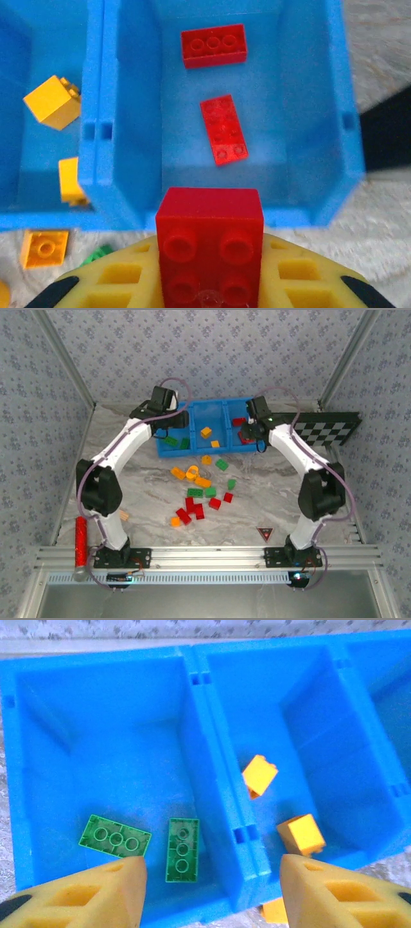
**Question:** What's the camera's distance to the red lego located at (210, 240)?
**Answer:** around 2.6 in

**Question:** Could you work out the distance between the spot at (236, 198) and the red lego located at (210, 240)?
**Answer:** around 0.6 in

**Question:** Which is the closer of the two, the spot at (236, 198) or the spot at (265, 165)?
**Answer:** the spot at (236, 198)

